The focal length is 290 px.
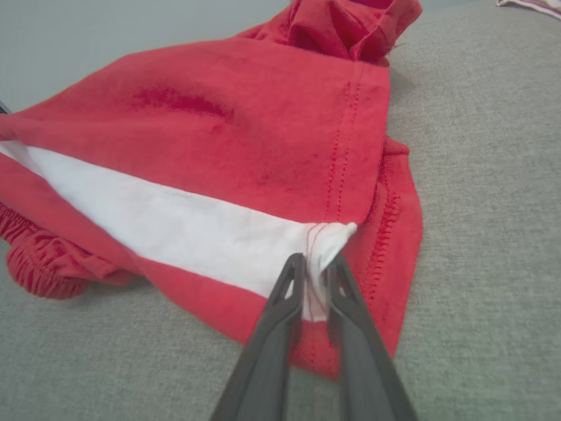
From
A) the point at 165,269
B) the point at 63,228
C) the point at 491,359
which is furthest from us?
the point at 63,228

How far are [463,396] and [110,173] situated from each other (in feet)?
0.555

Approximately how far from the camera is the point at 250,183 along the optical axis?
12.7cm

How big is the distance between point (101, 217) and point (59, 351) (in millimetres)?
66

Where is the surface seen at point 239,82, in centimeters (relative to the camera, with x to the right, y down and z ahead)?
(-1.9, -5.9, 13.9)

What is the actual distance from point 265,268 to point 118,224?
7.3 cm

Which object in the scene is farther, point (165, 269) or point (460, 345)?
point (165, 269)

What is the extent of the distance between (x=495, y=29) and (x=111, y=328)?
12.43 inches

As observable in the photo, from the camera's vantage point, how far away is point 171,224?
0.423 feet

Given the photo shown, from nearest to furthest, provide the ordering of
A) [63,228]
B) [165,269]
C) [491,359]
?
[491,359]
[165,269]
[63,228]

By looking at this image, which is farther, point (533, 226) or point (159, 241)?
point (159, 241)

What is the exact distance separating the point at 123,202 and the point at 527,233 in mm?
167

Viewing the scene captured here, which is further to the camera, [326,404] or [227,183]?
[227,183]

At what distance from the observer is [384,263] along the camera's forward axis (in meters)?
0.098

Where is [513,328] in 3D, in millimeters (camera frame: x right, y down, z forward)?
(71, 36, 77)

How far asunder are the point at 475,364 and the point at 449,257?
0.036 meters

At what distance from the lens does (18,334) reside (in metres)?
0.155

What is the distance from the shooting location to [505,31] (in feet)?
0.656

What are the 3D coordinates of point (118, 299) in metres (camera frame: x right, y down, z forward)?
(-0.078, 0.043, 0.142)

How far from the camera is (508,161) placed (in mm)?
115

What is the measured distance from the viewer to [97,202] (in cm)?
14.3

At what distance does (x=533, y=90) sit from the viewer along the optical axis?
0.140 meters

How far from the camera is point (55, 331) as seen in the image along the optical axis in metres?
0.145
